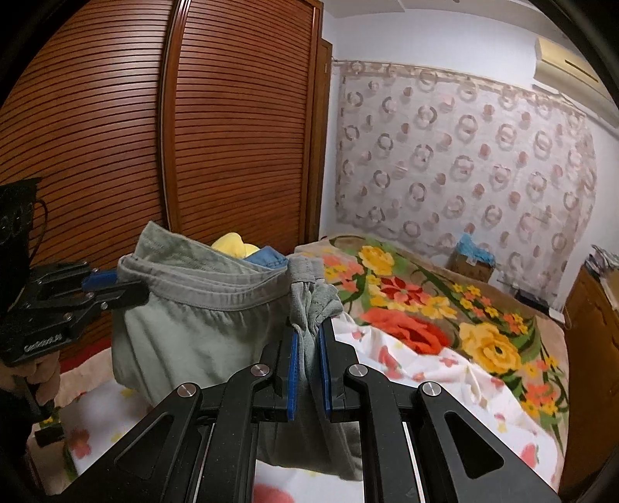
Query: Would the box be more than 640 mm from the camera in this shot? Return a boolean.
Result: True
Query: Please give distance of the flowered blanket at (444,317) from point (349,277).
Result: 428 mm
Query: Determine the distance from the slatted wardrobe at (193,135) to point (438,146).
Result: 1636 mm
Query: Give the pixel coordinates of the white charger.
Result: Not in this picture
